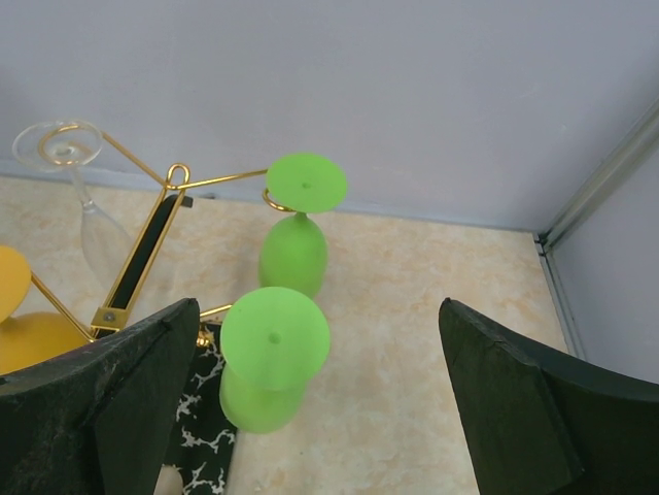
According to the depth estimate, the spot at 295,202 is 354 millimetres from the camera.
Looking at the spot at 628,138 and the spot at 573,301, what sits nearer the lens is the spot at 628,138.
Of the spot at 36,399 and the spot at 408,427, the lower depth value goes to the spot at 36,399.
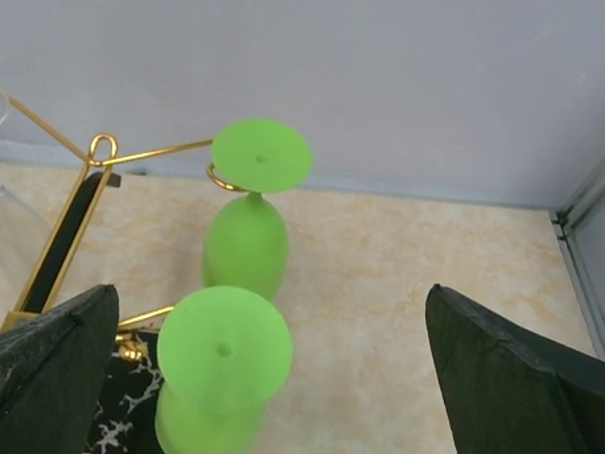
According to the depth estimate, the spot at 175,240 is 661 millimetres from the camera.
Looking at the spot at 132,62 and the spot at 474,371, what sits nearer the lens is the spot at 474,371.
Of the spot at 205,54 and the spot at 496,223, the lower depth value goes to the spot at 205,54.
